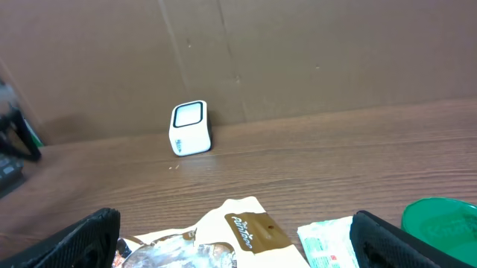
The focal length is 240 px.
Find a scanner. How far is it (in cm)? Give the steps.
Location: (189, 128)
Endpoints: (168, 132), (210, 124)
Apparent size = √((210 - 168)² + (132 - 124)²) = 43 px
Actual size ≈ 9.5 cm
Distance = focal length × actual size / apparent size = 240 × 9.5 / 43 = 53.0 cm
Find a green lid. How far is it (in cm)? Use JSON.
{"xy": [443, 218], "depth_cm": 18.4}
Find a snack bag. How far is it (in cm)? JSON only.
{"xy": [246, 228], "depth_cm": 29.7}
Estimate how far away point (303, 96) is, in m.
0.587
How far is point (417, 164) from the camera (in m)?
0.358
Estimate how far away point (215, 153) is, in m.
0.534
